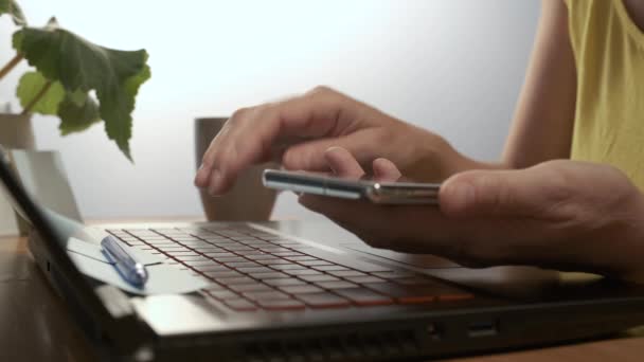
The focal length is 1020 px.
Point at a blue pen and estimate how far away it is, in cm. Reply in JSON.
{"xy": [124, 263], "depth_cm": 68.6}
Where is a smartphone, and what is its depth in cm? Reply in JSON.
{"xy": [353, 188], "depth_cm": 62.6}
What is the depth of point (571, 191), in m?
0.740
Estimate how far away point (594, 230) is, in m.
0.769
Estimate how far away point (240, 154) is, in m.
0.956
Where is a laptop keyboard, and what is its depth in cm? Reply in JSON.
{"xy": [282, 272], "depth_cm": 73.3}
